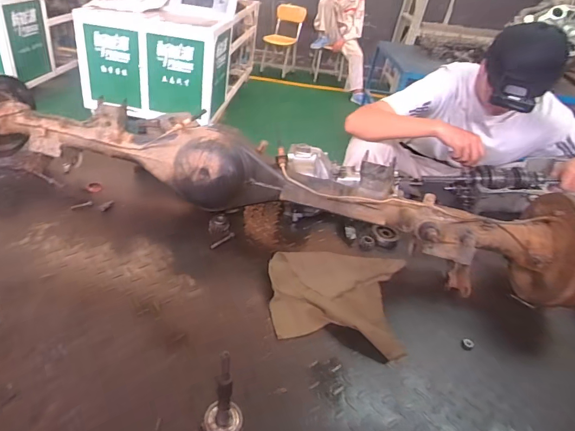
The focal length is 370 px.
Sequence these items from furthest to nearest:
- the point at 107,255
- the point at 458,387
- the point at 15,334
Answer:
the point at 107,255 > the point at 458,387 > the point at 15,334

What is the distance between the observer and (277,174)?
84.6 centimetres

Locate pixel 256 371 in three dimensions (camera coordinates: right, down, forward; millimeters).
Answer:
(-57, 259, 641)

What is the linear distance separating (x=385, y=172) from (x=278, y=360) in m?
0.43

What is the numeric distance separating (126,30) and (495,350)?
2726mm

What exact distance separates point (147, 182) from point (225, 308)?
1.988 ft

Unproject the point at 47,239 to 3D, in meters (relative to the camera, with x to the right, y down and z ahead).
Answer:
(-0.550, 0.056, 0.781)

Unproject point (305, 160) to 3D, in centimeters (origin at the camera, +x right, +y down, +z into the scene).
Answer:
(4.4, -15.0, 97.9)

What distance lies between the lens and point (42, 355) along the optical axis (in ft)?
1.89

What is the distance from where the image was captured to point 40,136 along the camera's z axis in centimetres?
90.3

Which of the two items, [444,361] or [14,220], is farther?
[14,220]

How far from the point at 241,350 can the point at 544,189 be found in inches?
37.13

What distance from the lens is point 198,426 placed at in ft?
1.81

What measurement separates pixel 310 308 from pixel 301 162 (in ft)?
1.29

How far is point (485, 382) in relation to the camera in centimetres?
72.0

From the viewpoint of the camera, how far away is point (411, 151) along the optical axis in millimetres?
1542

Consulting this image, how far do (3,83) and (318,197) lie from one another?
905mm

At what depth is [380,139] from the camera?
1292 millimetres

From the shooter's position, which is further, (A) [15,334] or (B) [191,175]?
(B) [191,175]

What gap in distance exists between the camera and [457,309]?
2.744 feet

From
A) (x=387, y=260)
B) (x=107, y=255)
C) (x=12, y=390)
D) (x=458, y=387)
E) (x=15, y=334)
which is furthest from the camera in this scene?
(x=387, y=260)

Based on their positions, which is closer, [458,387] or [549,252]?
[458,387]

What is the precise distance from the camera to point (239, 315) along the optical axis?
71.1 cm
